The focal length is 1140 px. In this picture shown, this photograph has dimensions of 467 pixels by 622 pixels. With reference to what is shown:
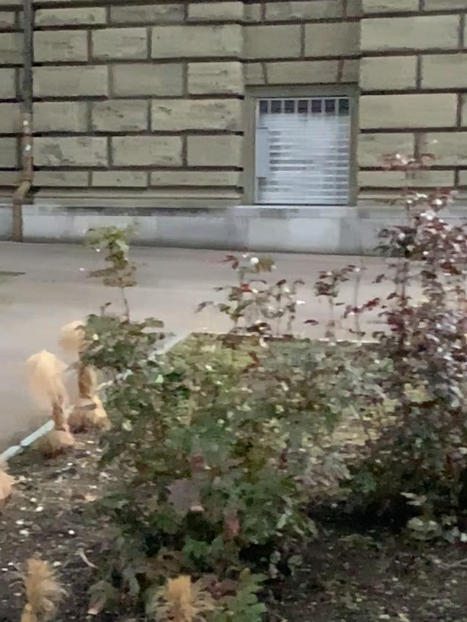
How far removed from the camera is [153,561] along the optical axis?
3.56 metres

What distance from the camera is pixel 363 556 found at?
12.3 ft

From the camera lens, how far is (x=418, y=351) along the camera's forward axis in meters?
3.93

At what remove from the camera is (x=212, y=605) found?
131 inches

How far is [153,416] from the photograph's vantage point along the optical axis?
11.4 ft

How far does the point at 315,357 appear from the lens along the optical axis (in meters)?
3.45

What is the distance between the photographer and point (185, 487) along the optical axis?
3.39 m
